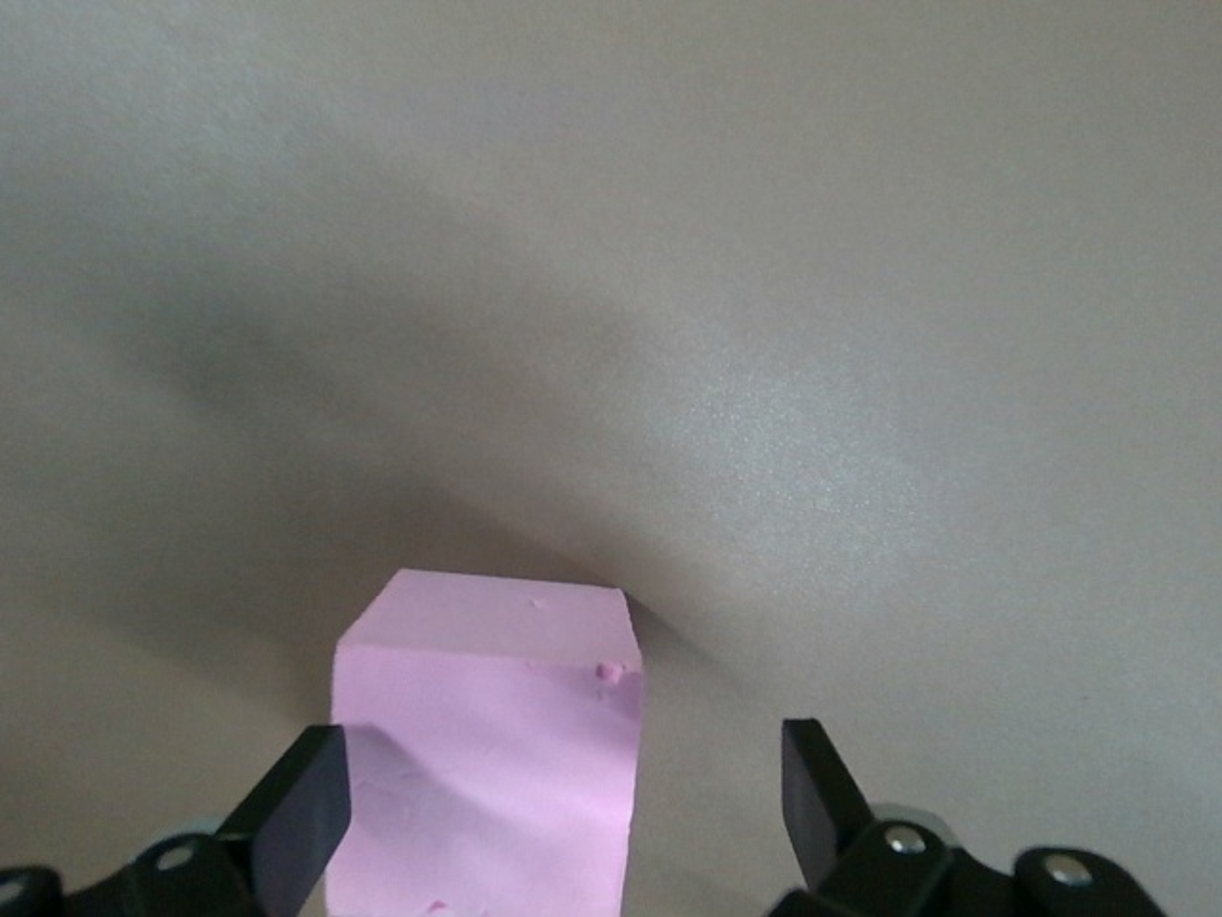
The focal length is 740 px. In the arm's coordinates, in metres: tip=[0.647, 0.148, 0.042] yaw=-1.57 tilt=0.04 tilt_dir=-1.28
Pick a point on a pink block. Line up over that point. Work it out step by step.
Pink block: pixel (489, 696)
Going straight down, the gripper lands at: (567, 730)
Gap right in the picture ~ -0.015 m
Gap up in the picture ~ 0.014 m
Picture right, in the arm's axes = (cos(yaw), sin(yaw)) = (cos(-1.57), sin(-1.57)) = (0.001, -1.000)
Picture up, in the arm's axes = (-sin(yaw), cos(yaw)) = (1.000, 0.001)
Move = gap right * picture right + gap up * picture up = -0.015 * (0.001, -1.000) + 0.014 * (1.000, 0.001) = (0.014, 0.015) m
Goal = tip + move = (0.647, 0.148) + (0.014, 0.015) = (0.661, 0.163) m
Length of the move = sqrt(0.014**2 + 0.015**2) = 0.021 m
Lined up before the move (within 0.02 m)? 0.021 >= 0.02, so no
